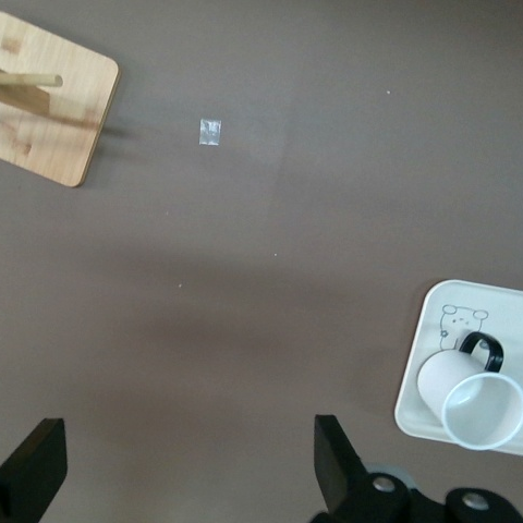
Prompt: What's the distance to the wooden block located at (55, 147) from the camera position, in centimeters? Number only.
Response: 51.4

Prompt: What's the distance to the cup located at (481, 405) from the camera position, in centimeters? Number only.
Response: 53.8

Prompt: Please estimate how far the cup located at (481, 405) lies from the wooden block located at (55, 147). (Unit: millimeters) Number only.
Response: 629

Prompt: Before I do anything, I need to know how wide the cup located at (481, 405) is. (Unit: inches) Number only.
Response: 3.5

